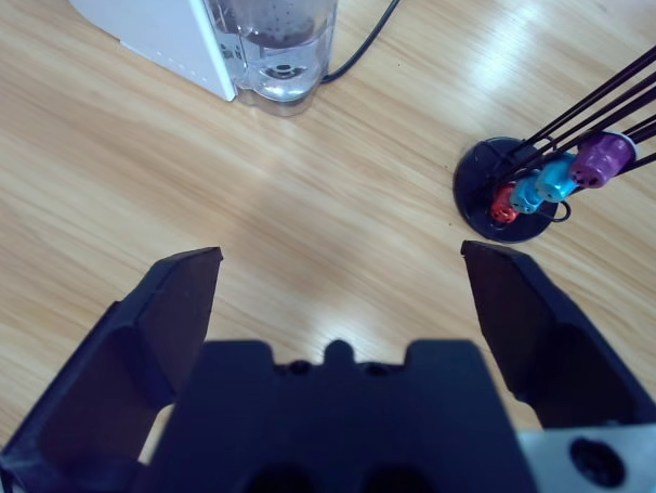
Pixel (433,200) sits 327 mm from the camera.
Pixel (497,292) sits 97 mm from the camera.
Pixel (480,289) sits 108 mm from the camera.
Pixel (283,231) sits 311 mm from the camera.
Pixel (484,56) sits 357 mm from the camera.
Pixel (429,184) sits 329 mm from the camera.
